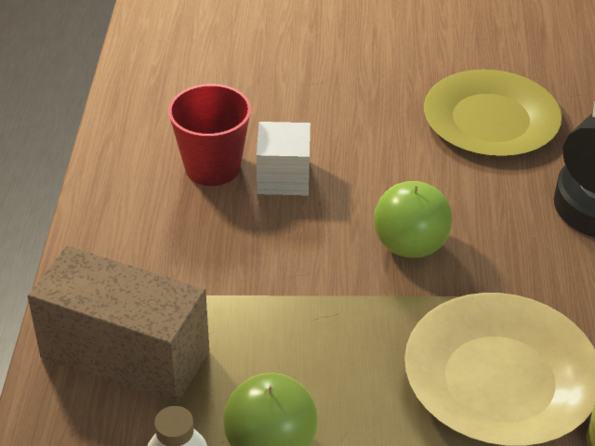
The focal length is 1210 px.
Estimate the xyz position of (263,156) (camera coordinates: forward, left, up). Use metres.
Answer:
(1.297, 0.036, 0.071)

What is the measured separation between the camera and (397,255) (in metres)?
1.27

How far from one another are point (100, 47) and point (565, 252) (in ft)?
5.84

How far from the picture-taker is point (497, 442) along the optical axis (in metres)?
1.07

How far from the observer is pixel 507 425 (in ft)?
3.63

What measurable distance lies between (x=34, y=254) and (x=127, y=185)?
105.7 cm

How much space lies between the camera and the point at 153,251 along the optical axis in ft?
4.17

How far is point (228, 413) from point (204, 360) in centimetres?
12.4

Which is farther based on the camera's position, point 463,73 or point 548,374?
point 463,73

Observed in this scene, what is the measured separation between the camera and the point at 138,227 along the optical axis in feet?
4.25

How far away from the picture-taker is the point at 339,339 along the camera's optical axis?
1.19 m

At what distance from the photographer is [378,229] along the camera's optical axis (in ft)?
4.07

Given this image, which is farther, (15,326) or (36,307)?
(15,326)

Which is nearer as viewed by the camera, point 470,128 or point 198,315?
point 198,315

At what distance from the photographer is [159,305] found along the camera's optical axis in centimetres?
109.5

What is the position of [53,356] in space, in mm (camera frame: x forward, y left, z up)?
(1153, 232, -127)

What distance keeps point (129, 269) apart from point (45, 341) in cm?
10.7
